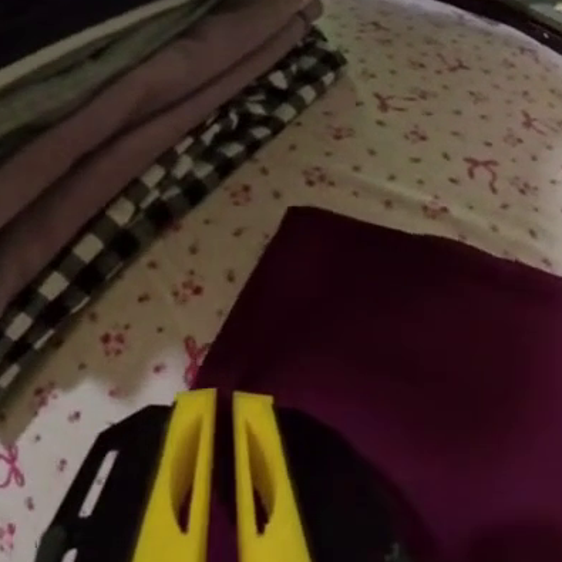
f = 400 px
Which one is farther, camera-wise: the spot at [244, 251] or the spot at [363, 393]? spot at [244, 251]
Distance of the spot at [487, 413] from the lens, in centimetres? 15
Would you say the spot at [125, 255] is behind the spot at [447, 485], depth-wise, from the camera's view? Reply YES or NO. YES.
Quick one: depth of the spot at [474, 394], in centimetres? 15
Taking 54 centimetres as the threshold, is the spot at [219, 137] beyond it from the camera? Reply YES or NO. NO.
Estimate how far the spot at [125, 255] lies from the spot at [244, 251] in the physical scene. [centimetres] 6
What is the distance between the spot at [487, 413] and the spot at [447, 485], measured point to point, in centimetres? 3
